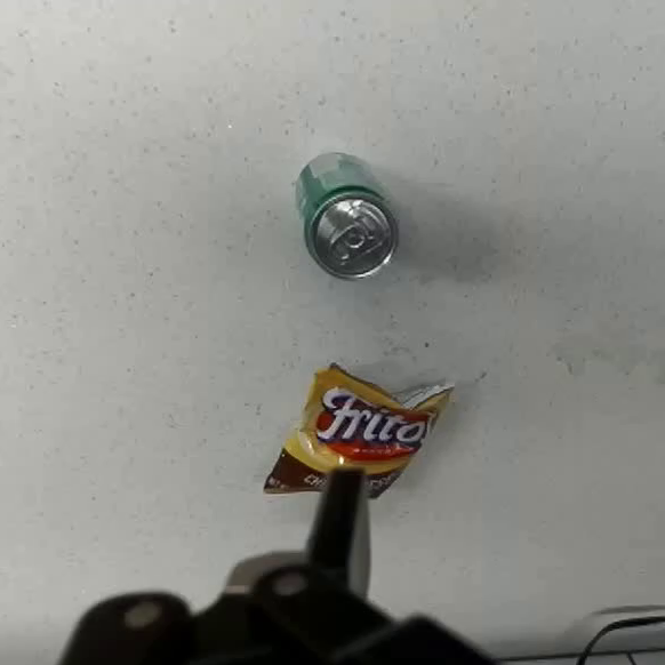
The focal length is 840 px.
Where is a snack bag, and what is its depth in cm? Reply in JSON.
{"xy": [363, 430], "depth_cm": 62.6}
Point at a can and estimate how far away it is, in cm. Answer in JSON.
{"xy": [343, 207], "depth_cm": 48.4}
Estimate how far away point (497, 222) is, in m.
0.604
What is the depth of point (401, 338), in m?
0.636
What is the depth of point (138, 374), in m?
0.609
